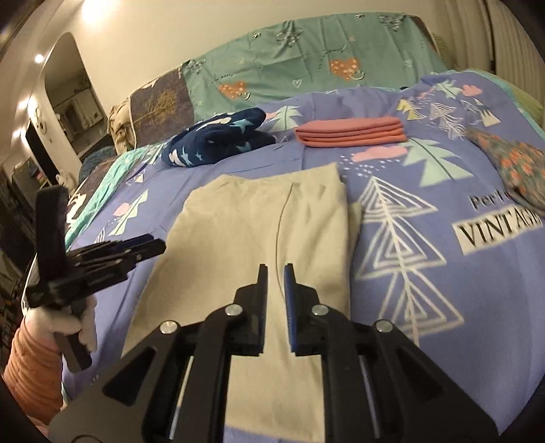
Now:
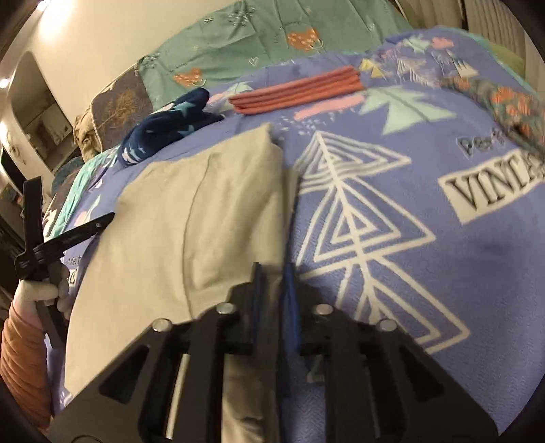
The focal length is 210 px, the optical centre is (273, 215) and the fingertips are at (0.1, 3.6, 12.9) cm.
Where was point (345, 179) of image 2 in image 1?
[394, 217]
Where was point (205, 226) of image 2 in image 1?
[292, 242]
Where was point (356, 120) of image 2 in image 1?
[400, 170]
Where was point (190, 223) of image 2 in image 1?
[279, 238]
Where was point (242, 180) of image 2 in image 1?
[320, 208]
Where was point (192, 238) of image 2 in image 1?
[282, 250]
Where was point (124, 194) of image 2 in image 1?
[192, 199]
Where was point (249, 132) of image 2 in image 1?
[321, 168]
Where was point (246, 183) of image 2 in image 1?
[324, 210]
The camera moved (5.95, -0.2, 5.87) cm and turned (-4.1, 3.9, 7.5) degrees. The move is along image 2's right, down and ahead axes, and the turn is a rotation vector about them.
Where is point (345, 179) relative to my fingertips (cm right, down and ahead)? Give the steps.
In image 1: (394, 217)
Lens distortion: too large to triangulate
Depth ≈ 13.8 cm
Right of the camera ≈ 5.1 cm
Down from the camera ≈ -2.5 cm
From the fingertips = (right, down, depth) - fingertips = (5.1, -2.5, 13.8) - (0.1, 3.6, 12.9) = (5.0, -6.1, 0.9) cm
Between the fingers? no
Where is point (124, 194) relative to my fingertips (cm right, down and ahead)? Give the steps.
In image 1: (192, 199)
Lens distortion: too large to triangulate
Depth ≈ 25.3 cm
Right of the camera ≈ -22.0 cm
Down from the camera ≈ -3.1 cm
From the fingertips = (right, down, depth) - fingertips = (-22.0, -3.1, 25.3) - (0.1, 3.6, 12.9) = (-22.1, -6.7, 12.4) cm
Between the fingers? no
